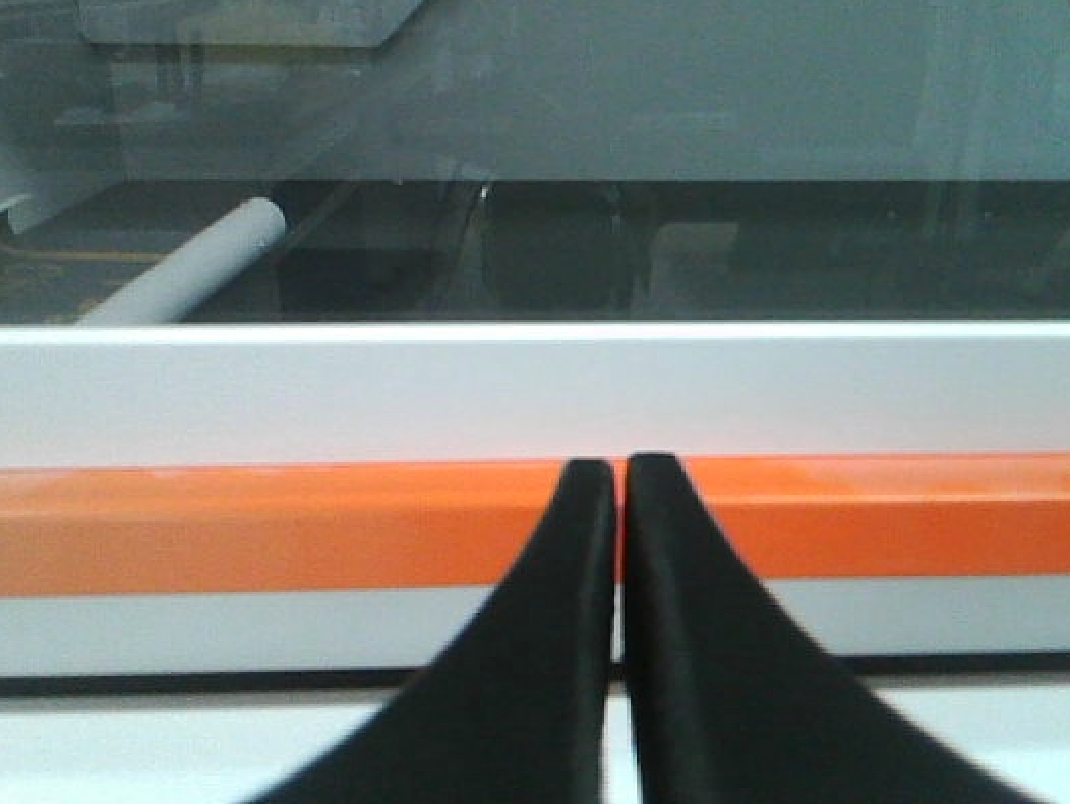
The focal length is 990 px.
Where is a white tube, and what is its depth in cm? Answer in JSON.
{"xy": [243, 235], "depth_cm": 66.2}
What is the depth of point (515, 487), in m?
0.25
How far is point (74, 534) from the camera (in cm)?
23.6
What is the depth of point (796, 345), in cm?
25.3
